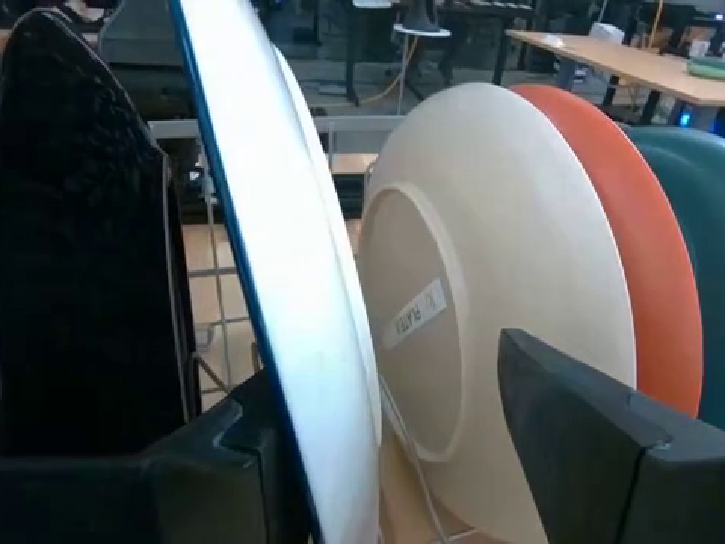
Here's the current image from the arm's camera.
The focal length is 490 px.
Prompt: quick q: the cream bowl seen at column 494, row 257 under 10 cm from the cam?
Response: No

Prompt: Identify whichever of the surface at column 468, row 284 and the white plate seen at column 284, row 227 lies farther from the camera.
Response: The surface at column 468, row 284

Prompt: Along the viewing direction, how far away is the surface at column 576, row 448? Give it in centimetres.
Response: 7.2 cm

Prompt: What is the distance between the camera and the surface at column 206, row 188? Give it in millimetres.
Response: 482 mm

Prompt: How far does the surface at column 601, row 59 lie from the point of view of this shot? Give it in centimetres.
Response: 257.7 cm

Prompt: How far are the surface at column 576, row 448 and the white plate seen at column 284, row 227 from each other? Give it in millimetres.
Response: 54 mm

